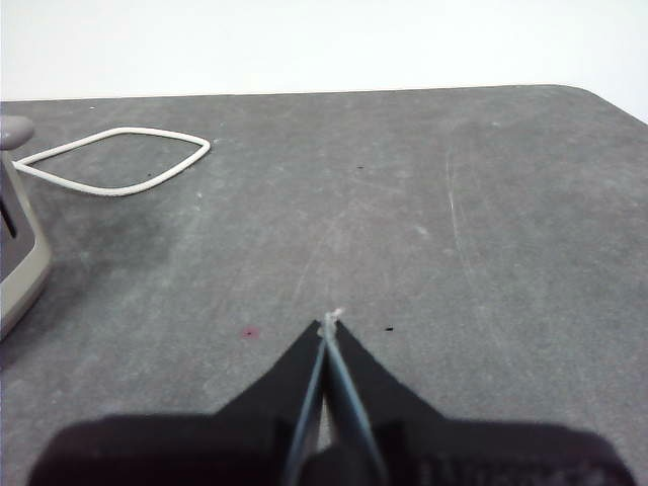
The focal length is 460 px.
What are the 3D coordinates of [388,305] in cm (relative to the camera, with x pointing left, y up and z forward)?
(-3.8, -4.3, 31.0)

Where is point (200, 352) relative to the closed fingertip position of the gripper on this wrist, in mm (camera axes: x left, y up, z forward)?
(80, -38, 154)

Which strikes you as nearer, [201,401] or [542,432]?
[542,432]

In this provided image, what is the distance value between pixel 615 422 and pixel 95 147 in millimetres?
562

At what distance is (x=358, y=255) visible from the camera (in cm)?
35.7

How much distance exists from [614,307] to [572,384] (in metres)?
0.081

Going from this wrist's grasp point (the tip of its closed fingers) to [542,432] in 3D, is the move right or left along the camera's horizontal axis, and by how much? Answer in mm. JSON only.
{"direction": "right", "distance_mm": 25}

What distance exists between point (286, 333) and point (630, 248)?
0.904ft

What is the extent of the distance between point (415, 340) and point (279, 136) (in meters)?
0.361

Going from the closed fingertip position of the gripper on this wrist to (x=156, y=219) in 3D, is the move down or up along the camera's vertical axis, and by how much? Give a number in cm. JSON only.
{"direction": "up", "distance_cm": 4.9}

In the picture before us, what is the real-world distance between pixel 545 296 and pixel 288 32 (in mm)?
529

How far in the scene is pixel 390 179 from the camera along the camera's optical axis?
0.464 metres

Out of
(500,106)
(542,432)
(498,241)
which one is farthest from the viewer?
(500,106)

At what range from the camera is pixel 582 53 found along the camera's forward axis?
696mm

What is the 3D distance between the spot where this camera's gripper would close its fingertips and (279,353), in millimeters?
161

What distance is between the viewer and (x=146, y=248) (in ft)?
1.207

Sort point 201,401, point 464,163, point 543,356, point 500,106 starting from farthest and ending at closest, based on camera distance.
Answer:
1. point 500,106
2. point 464,163
3. point 543,356
4. point 201,401

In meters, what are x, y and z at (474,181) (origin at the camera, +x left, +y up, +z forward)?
(-0.142, 0.060, 0.456)

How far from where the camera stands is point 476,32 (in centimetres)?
67.4

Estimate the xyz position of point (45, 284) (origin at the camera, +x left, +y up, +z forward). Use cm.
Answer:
(20.8, -3.1, 33.3)

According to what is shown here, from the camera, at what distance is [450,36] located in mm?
676

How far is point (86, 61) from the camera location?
670 millimetres

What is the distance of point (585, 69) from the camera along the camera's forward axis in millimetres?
710

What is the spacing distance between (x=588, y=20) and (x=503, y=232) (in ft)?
1.605

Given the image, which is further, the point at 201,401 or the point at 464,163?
the point at 464,163

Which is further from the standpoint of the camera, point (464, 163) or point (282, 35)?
point (282, 35)

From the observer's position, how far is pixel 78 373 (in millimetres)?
265
